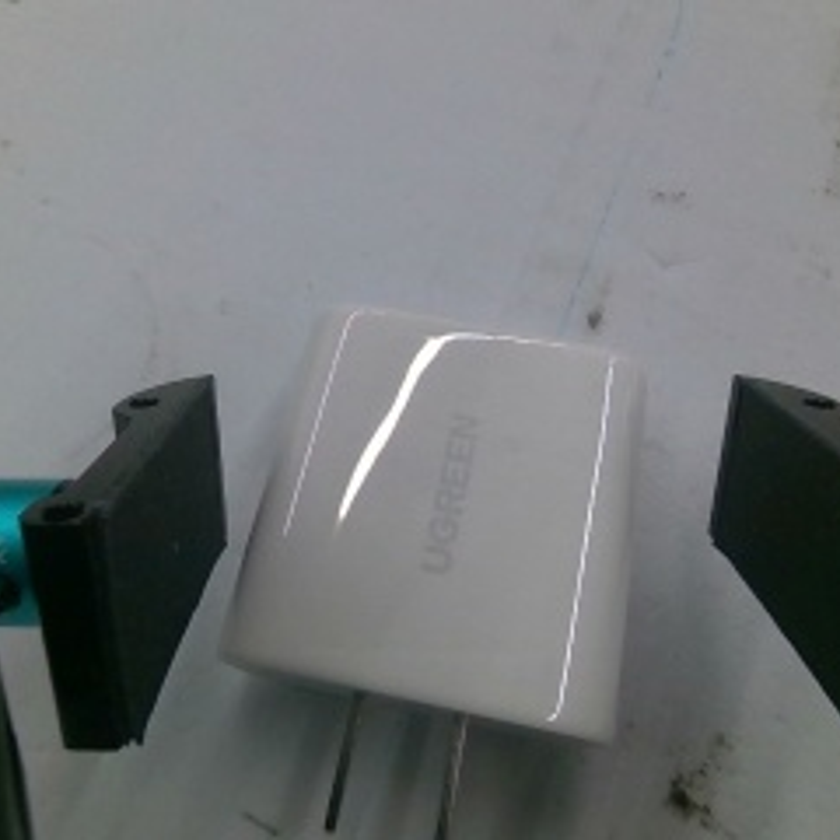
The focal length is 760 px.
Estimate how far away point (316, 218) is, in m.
0.14
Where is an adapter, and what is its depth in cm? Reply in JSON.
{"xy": [432, 593], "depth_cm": 8.7}
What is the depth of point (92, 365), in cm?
13.1
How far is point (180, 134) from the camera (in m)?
0.15
